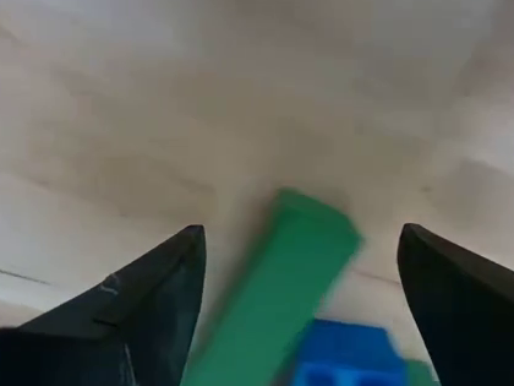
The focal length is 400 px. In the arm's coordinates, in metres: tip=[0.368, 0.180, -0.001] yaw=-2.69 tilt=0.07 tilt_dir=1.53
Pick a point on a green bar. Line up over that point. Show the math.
Green bar: pixel (282, 284)
Spot straight below the gripper: (311, 242)
Error right in the picture ≈ -0.007 m
Error up in the picture ≈ -0.014 m
Picture right, in the arm's axes = (cos(yaw), sin(yaw)) = (cos(-2.69), sin(-2.69)) = (-0.900, -0.436)
Picture up, in the arm's axes = (-sin(yaw), cos(yaw)) = (0.436, -0.900)
Move = error right · picture right + error up · picture up = -0.007 · (-0.900, -0.436) + (-0.014) · (0.436, -0.900) = (0.000, 0.016) m
New position = tip + move = (0.368, 0.180) + (0.000, 0.016) = (0.368, 0.196) m
Distance to move = √(0.000² + 0.016²) = 0.016 m
Already lined up (within 0.02 m)? 0.016 < 0.02, so yes
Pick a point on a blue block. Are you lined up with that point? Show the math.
Blue block: pixel (345, 362)
Spot straight below the gripper: (311, 242)
Error right in the picture ≈ 0.013 m
Error up in the picture ≈ -0.038 m
Picture right, in the arm's axes = (cos(yaw), sin(yaw)) = (cos(-2.69), sin(-2.69)) = (-0.900, -0.436)
Picture up, in the arm's axes = (-sin(yaw), cos(yaw)) = (0.436, -0.900)
Move = error right · picture right + error up · picture up = 0.013 · (-0.900, -0.436) + (-0.038) · (0.436, -0.900) = (-0.028, 0.029) m
New position = tip + move = (0.368, 0.180) + (-0.028, 0.029) = (0.340, 0.209) m
Distance to move = √((-0.028)² + 0.029²) = 0.040 m
Lined up (within 0.02 m)? 0.040 ≥ 0.02, so no
